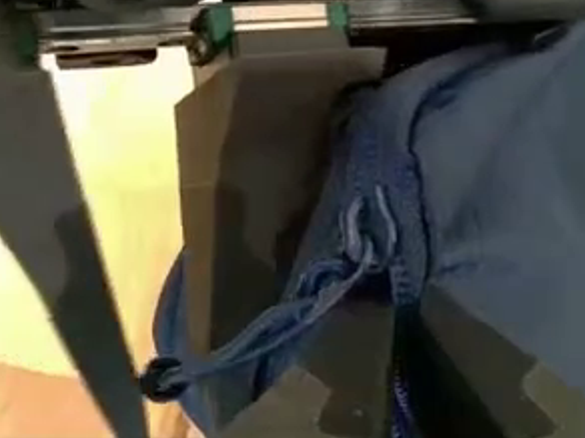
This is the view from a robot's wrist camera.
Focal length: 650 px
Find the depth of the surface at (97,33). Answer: 111 mm
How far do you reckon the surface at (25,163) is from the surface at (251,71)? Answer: 39 mm
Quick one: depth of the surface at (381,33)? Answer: 123 mm
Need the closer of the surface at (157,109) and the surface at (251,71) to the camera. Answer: The surface at (251,71)
